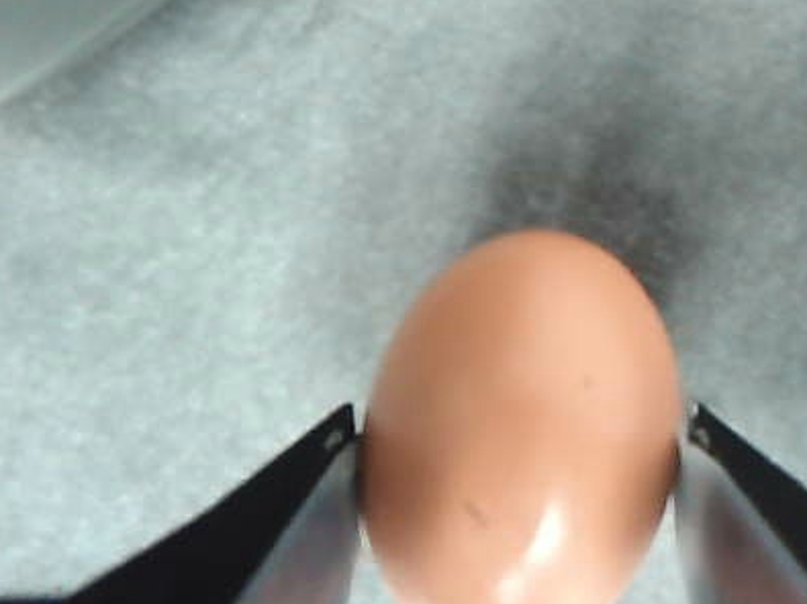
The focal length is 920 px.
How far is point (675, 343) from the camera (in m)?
0.147
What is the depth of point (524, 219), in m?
0.146
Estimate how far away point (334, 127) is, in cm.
14.7
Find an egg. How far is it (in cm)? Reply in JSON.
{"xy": [528, 407], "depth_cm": 10.7}
